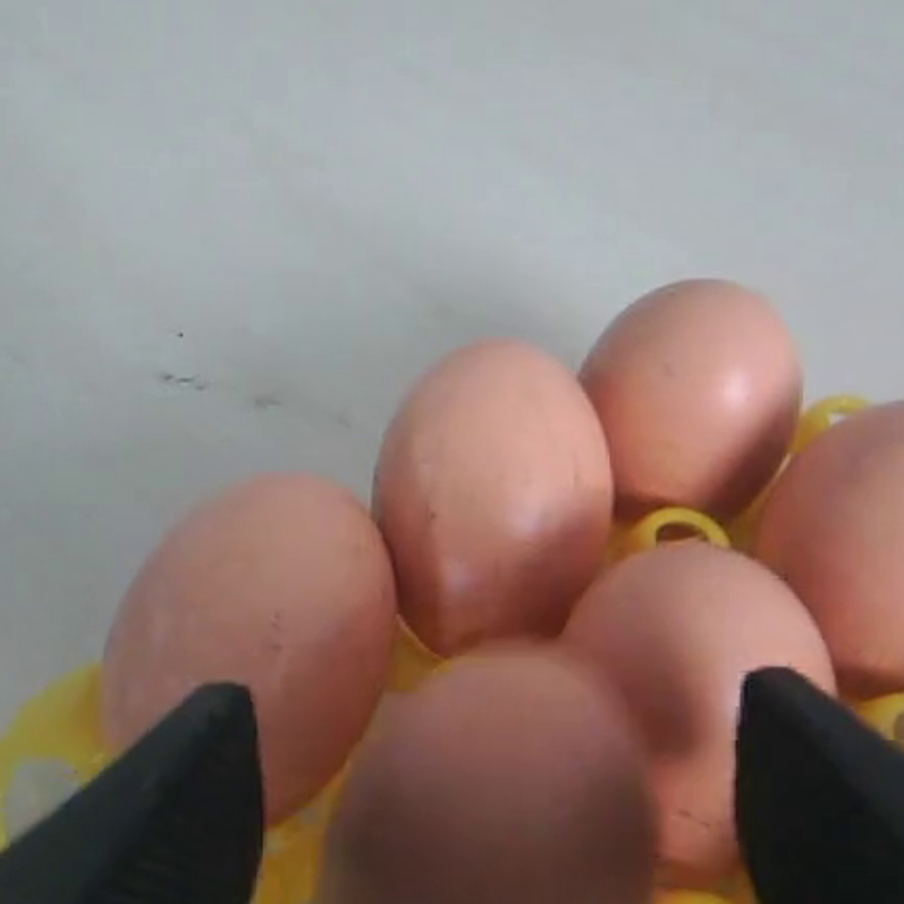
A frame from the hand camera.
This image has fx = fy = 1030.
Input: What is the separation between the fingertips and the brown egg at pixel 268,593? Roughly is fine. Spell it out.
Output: Forty-eight millimetres
